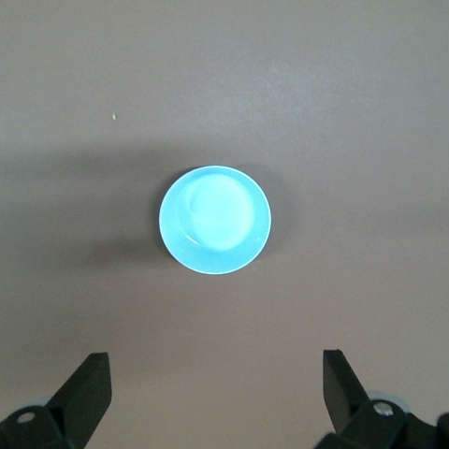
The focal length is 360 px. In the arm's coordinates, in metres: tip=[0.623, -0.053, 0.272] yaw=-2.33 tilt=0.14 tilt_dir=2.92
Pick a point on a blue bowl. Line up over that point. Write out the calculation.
Blue bowl: pixel (214, 210)
Going straight down, the gripper lands at: (212, 222)
Gap right in the picture ≈ 0.004 m
Gap up in the picture ≈ 0.013 m
Picture right, in the arm's axes = (cos(yaw), sin(yaw)) = (cos(-2.33), sin(-2.33)) = (-0.688, -0.725)
Picture up, in the arm's axes = (-sin(yaw), cos(yaw)) = (0.725, -0.688)
Move = gap right * picture right + gap up * picture up = 0.004 * (-0.688, -0.725) + 0.013 * (0.725, -0.688) = (0.007, -0.012) m
New position = tip + move = (0.623, -0.053) + (0.007, -0.012) = (0.630, -0.065) m
Distance to move = sqrt(0.007^2 + (-0.012)^2) = 0.014 m
Lined up already (within 0.02 m)? 0.014 < 0.02, so yes
